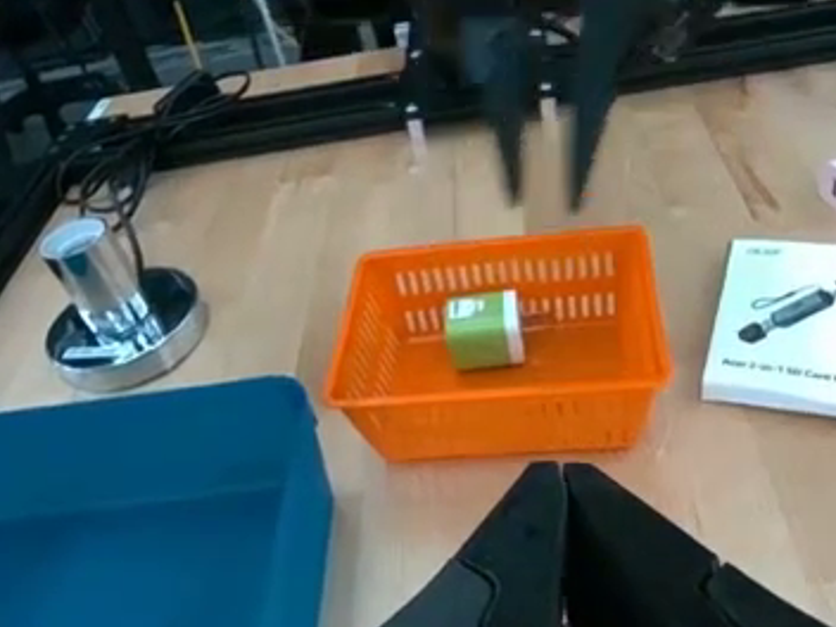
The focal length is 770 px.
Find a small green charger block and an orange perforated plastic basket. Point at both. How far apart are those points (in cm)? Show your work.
Small green charger block: at (483, 326), depth ≈ 39.5 cm
Orange perforated plastic basket: at (568, 402), depth ≈ 33.0 cm
Offset in the image plane ≈ 5.1 cm
Depth offset = 39.5 - 33.0 = 6.5 cm
Distance = √(offset in the image plane² + depth offset²) = √(5.1² + 6.5²) = 8.3 cm
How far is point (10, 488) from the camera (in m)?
0.38
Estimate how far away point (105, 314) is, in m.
0.46
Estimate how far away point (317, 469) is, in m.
0.34
